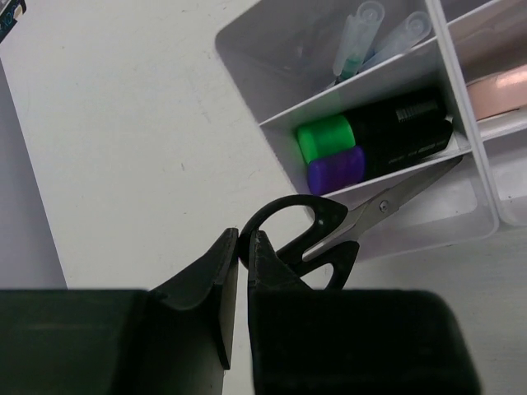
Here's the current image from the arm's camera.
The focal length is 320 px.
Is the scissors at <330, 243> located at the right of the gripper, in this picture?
yes

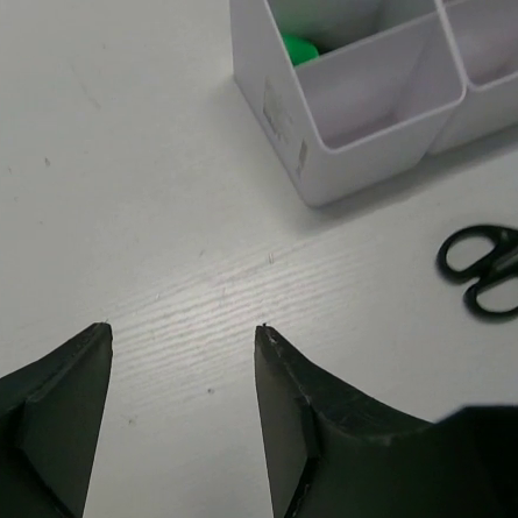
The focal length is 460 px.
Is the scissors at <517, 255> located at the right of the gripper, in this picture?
yes

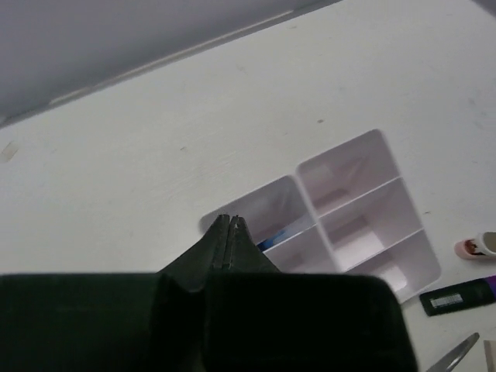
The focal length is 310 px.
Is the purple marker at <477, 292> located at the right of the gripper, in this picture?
yes

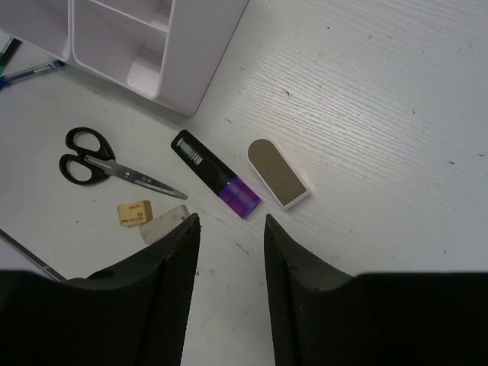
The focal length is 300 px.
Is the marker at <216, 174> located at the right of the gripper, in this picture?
no

